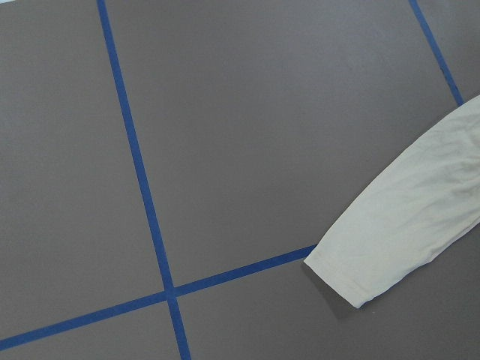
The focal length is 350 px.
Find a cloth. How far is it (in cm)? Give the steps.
Position in the image: (421, 204)
Opposite edges: (384, 170), (449, 244)
Apparent size = sqrt((449 - 384)**2 + (244 - 170)**2) = 98 px
Actual size ~ 10.7 cm
Depth = focal length * actual size / apparent size = 350 * 10.7 / 98 = 38.2 cm
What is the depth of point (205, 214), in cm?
38.4
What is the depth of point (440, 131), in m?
0.42
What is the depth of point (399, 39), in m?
0.45
